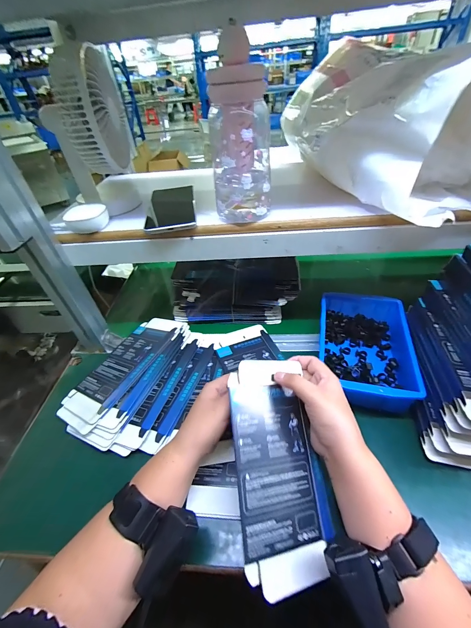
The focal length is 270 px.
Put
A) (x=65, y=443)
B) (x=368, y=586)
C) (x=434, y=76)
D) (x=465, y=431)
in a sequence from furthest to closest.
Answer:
(x=65, y=443), (x=465, y=431), (x=434, y=76), (x=368, y=586)

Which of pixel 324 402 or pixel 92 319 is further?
pixel 92 319

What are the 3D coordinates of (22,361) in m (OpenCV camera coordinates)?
(-0.794, 0.179, 1.003)

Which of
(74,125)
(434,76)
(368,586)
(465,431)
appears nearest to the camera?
(368,586)

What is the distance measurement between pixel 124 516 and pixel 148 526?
0.026m

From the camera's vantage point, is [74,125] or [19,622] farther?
[74,125]

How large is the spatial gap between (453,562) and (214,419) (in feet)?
0.946

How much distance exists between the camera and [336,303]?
1.682ft

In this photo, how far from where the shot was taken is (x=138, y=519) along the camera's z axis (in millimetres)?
272

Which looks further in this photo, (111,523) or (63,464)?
(63,464)

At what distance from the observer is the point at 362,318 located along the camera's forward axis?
50.6 cm

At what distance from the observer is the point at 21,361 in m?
1.001

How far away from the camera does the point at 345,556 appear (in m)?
0.225

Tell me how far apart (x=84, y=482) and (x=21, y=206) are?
49.7 centimetres

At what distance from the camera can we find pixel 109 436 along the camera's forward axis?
1.253ft

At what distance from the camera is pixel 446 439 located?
331mm

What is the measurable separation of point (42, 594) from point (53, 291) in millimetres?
371

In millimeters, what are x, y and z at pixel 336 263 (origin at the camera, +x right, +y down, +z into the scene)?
(325, -162, 870)

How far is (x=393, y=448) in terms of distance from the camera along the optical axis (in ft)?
1.202

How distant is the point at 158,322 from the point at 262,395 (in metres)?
0.310

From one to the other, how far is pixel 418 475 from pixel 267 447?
0.209m

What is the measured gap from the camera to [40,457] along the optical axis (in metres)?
0.455

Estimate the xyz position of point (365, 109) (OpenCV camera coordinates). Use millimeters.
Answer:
(150, -236, 311)
